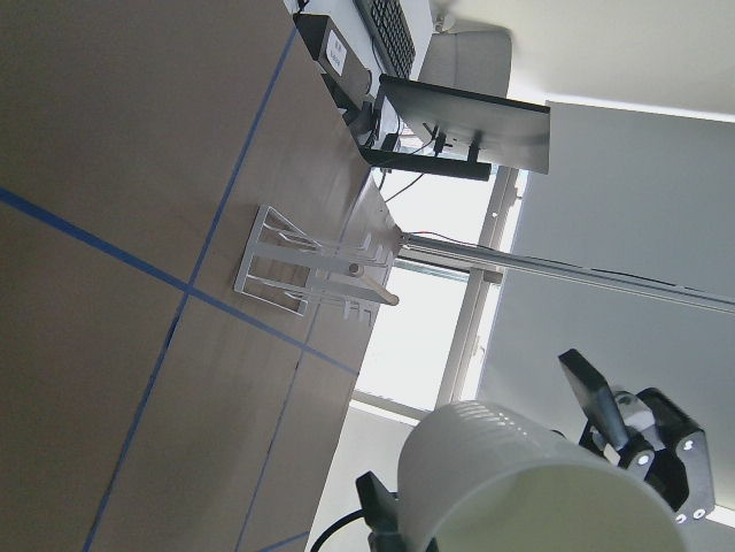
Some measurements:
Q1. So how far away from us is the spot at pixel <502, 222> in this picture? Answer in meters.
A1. Around 2.895 m

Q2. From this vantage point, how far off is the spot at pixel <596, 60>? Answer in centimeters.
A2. Around 242.1 cm

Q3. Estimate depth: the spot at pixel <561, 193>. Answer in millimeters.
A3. Around 2705 mm

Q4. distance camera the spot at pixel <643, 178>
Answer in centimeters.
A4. Around 260.4 cm

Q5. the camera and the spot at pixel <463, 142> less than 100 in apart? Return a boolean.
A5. True

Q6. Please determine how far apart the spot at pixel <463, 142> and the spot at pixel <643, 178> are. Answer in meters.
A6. Around 1.789 m

